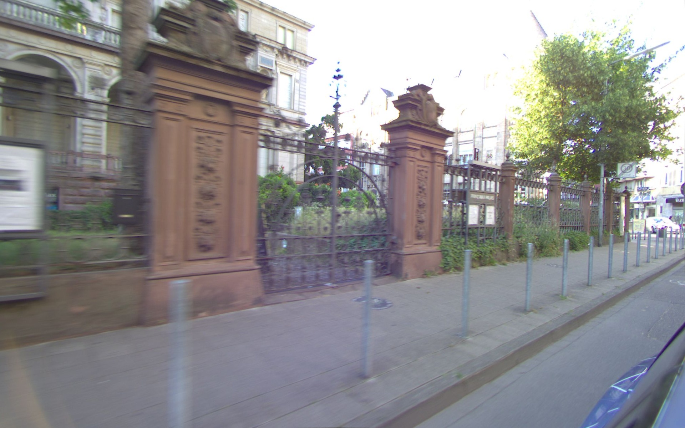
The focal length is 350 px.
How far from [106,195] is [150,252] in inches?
29.1

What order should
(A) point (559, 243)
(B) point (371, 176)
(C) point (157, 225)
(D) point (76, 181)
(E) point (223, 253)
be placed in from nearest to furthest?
(D) point (76, 181)
(C) point (157, 225)
(E) point (223, 253)
(B) point (371, 176)
(A) point (559, 243)

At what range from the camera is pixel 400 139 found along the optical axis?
665 cm

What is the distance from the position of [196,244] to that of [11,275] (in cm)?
163

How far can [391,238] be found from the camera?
661 centimetres

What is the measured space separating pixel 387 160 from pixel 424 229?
5.05 feet

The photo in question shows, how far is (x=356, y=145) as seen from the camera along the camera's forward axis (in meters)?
6.13

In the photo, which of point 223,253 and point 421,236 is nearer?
point 223,253

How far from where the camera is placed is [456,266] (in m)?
7.42

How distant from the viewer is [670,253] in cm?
1277

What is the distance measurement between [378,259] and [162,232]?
12.2ft

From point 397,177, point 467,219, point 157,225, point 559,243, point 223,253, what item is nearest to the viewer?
point 157,225

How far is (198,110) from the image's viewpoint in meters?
4.18

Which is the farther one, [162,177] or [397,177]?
[397,177]

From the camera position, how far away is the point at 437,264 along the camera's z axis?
7.05 m

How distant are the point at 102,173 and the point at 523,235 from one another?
32.1ft

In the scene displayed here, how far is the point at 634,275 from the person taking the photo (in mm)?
8031

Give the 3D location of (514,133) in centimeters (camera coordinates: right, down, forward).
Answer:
(817, -337, 1635)

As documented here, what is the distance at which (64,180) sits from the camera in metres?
3.36

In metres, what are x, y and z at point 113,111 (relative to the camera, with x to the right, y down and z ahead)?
(-2.32, -0.98, 3.66)

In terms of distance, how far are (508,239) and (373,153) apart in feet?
17.2

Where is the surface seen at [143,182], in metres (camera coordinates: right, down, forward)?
(-2.30, -0.32, 4.19)
